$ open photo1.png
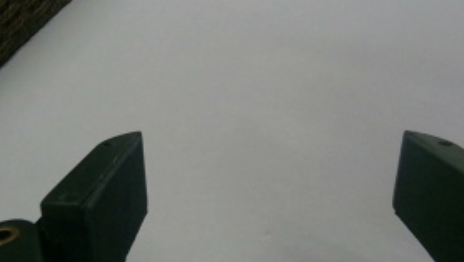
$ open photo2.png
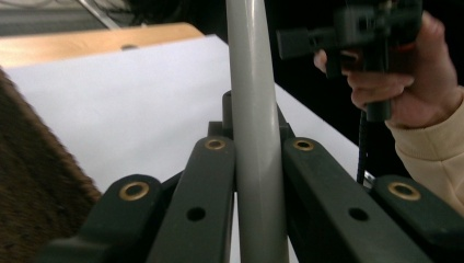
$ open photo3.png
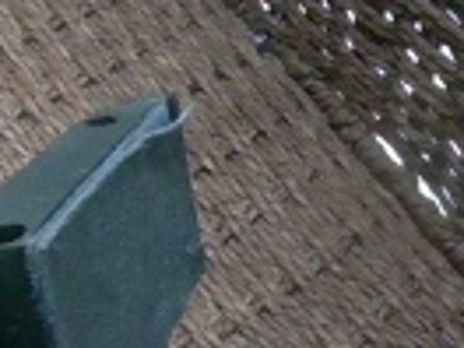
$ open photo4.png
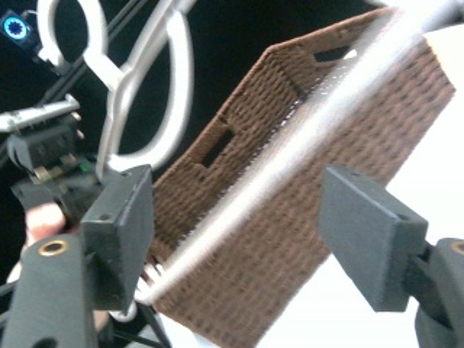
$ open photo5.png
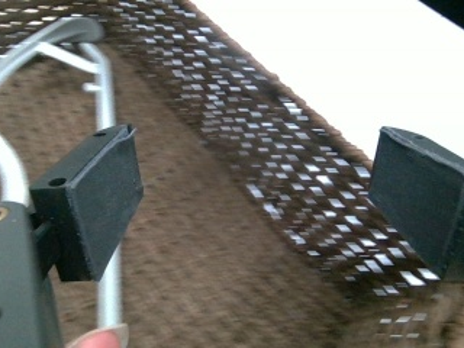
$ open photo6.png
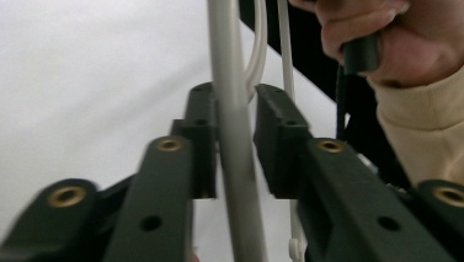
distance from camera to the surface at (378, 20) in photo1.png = 9 inches
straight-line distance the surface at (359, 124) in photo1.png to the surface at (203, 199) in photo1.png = 4 inches
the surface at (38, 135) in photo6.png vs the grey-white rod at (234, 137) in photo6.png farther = the surface at (38, 135) in photo6.png
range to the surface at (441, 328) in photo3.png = 8 inches
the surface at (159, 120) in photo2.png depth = 15 inches
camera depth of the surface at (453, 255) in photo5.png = 3 inches
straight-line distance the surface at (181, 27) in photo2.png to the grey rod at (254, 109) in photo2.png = 27 inches
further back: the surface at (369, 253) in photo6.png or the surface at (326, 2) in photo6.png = the surface at (326, 2) in photo6.png
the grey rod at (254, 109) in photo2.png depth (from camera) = 3 inches
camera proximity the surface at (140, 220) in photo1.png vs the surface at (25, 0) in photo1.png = the surface at (140, 220) in photo1.png
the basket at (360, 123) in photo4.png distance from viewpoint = 13 inches
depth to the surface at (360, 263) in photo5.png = 8 inches
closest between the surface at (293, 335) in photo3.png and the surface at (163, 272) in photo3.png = the surface at (163, 272) in photo3.png
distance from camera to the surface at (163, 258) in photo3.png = 4 inches
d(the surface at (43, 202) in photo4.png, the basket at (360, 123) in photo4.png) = 12 inches
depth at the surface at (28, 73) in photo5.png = 12 inches
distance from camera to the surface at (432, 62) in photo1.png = 8 inches
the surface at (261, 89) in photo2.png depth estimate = 3 inches
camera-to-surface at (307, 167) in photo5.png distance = 8 inches
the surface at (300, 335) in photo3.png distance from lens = 9 inches
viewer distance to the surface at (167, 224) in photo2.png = 2 inches
